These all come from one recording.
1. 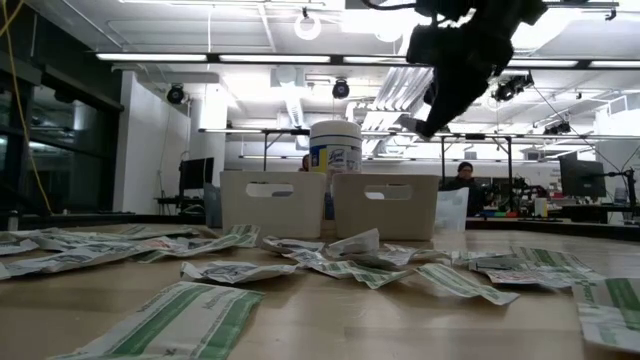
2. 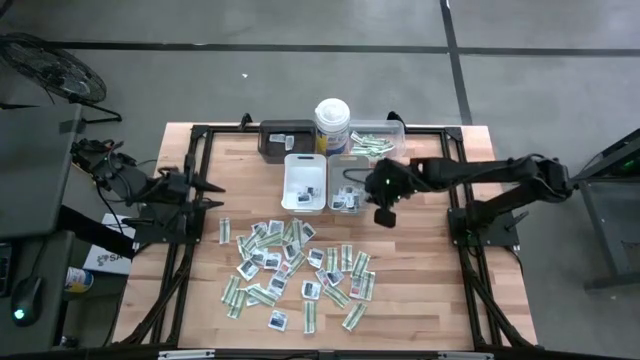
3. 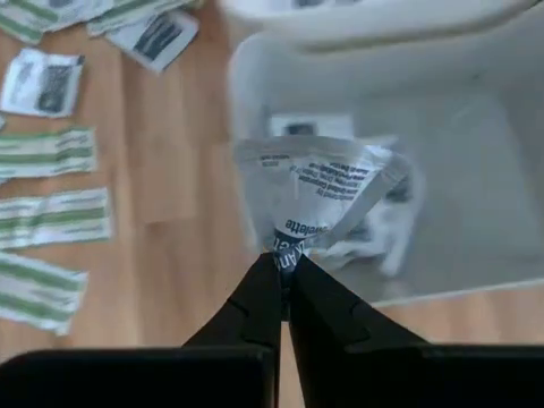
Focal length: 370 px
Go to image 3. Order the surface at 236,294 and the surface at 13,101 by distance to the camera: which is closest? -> the surface at 236,294
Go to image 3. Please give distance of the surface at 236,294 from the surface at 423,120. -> 22 cm
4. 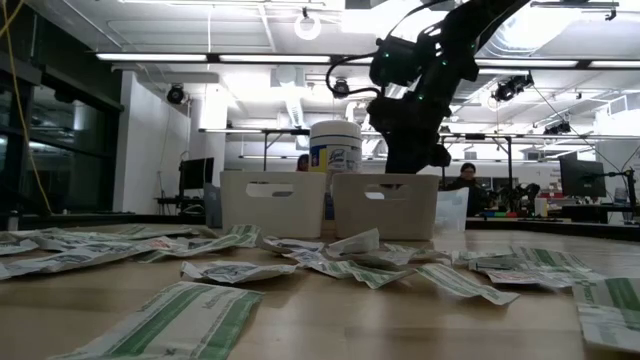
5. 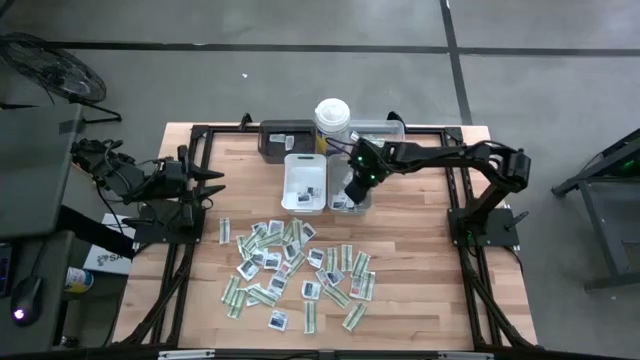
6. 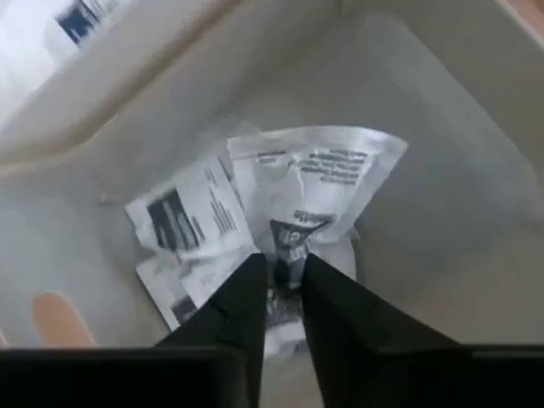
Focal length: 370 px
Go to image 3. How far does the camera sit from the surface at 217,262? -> 24 cm
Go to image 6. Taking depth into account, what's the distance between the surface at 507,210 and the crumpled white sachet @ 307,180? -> 10 cm
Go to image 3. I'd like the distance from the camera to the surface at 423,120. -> 26 cm
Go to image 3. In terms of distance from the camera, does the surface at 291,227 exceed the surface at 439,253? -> no
